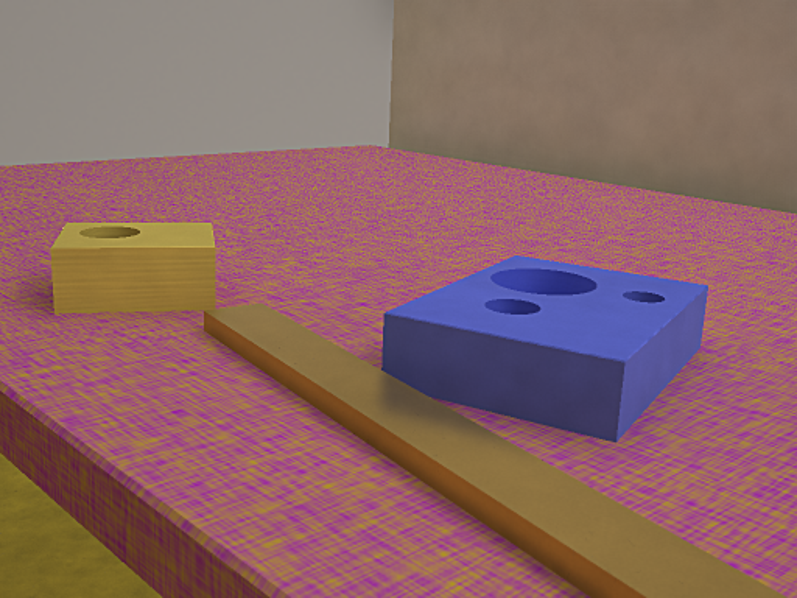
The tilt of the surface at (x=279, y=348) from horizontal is 1°.
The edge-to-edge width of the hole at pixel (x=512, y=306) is 2.2 centimeters.
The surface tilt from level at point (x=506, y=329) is 1°.
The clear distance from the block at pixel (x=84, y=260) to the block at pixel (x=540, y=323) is 11.3 centimeters.
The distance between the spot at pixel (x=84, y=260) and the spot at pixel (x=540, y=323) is 20.8 centimeters.
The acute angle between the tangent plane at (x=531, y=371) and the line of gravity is 0°.
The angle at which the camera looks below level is 15°.
